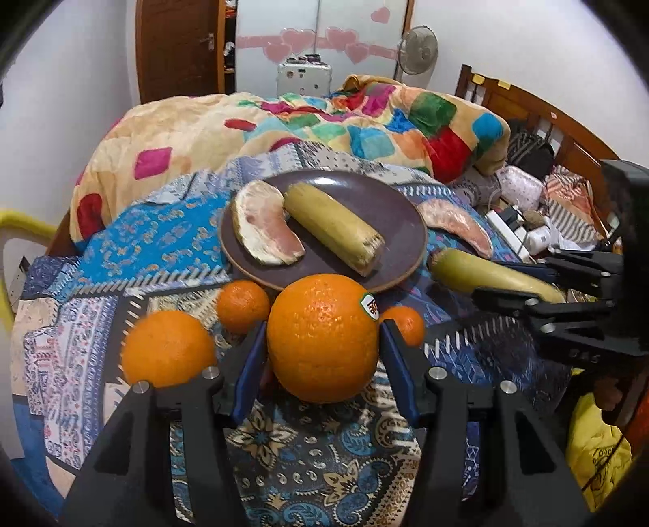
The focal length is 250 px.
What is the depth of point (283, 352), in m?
0.097
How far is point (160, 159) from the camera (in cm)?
41.0
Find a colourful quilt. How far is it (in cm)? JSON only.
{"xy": [438, 134], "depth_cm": 59.6}
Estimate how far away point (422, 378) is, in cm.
7.1
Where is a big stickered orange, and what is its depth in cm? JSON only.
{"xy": [323, 321], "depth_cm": 9.6}
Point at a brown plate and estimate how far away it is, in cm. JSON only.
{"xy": [372, 200], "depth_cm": 27.1}
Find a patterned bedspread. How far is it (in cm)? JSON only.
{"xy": [343, 463], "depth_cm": 10.6}
